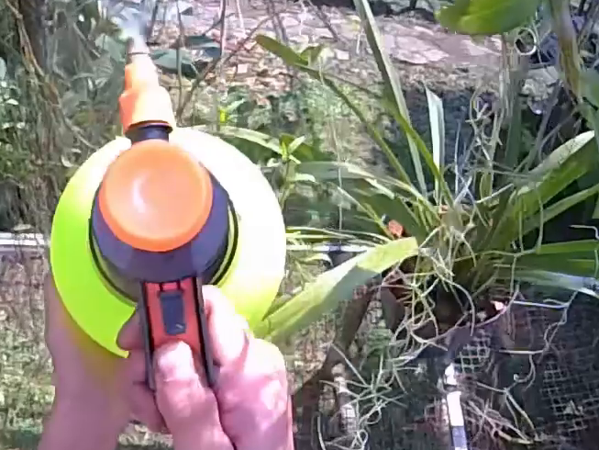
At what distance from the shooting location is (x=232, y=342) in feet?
0.728

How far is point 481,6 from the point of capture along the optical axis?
0.133 meters

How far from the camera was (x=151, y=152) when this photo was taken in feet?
0.513

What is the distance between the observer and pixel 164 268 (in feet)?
0.679
